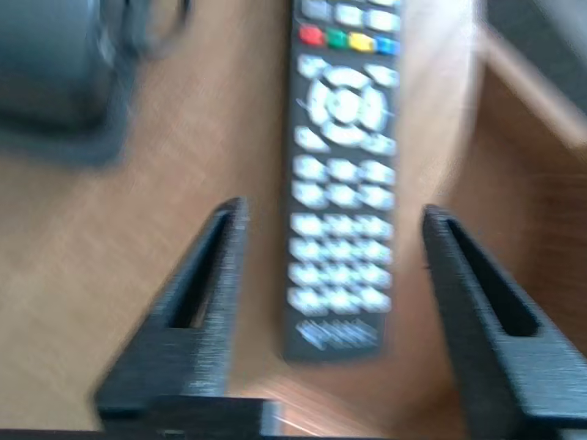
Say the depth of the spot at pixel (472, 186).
Looks like 0.333 m.

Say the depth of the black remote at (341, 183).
Looks like 0.181 m.

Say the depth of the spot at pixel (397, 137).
Looks like 0.215 m.

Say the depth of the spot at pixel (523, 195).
Looks like 0.342 m.

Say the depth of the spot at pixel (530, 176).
Looks like 0.339 m.

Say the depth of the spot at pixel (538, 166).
Looks like 0.330 m.

